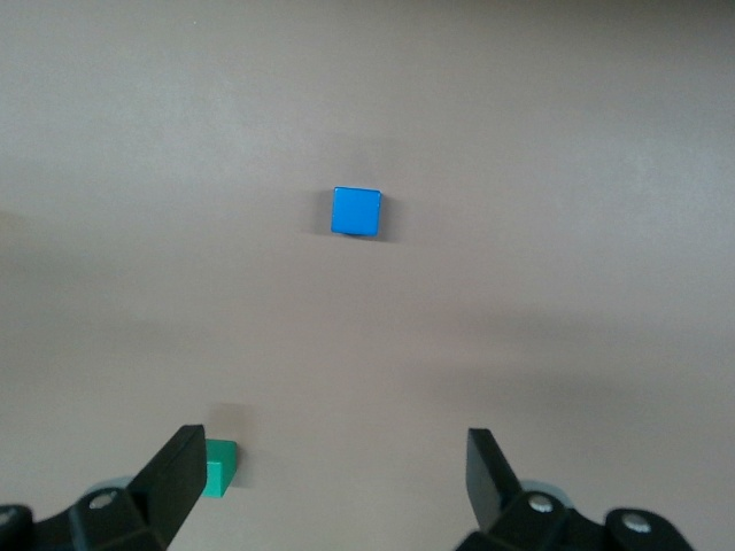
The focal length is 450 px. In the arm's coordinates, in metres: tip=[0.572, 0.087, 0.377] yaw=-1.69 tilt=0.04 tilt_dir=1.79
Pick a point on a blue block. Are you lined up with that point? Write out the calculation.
Blue block: at (356, 207)
Where the gripper would land: (371, 285)
Error right in the picture ≈ -0.014 m
Error up in the picture ≈ 0.094 m
Picture right, in the arm's axes = (cos(yaw), sin(yaw)) = (cos(-1.69), sin(-1.69)) = (-0.119, -0.993)
Picture up, in the arm's axes = (-sin(yaw), cos(yaw)) = (0.993, -0.119)
Move = error right * picture right + error up * picture up = -0.014 * (-0.119, -0.993) + 0.094 * (0.993, -0.119) = (0.095, 0.003) m
Goal = tip + move = (0.572, 0.087) + (0.095, 0.003) = (0.667, 0.090) m
Distance to move = sqrt(0.095^2 + 0.003^2) = 0.095 m
Lined up (within 0.02 m)? 0.095 >= 0.02, so no
